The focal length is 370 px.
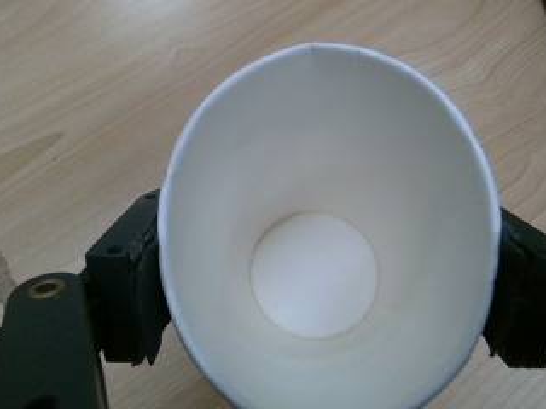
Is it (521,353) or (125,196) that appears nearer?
(521,353)

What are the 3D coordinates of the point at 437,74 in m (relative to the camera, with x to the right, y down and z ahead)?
(0.090, -0.072, 0.203)

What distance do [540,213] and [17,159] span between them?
0.252 metres

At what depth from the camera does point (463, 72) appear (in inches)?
8.04

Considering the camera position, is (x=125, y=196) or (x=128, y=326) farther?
(x=125, y=196)

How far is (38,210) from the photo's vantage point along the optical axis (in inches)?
6.53

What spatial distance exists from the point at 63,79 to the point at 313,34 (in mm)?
134

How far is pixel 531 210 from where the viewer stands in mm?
181

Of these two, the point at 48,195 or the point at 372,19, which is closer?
the point at 48,195

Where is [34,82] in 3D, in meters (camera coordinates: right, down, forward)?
(-0.121, -0.062, 0.186)

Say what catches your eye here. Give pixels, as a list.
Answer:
- white cup (328, 247)

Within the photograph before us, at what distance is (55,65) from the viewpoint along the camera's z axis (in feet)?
0.624

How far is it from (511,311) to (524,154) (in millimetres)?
152

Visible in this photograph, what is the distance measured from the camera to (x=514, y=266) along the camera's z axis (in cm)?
7.3

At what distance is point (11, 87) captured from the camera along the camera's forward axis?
18.4cm

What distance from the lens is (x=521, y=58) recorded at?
0.688ft

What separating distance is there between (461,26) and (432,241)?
0.590 ft

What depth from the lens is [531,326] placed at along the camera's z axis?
73 mm
